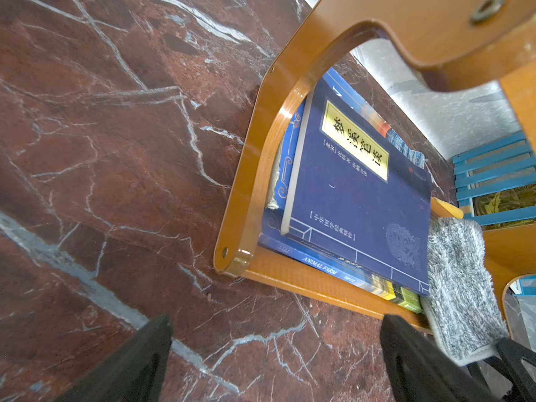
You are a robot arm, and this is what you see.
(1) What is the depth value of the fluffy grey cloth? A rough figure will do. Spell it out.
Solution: twenty-three centimetres
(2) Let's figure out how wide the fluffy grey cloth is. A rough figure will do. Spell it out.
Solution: eight centimetres
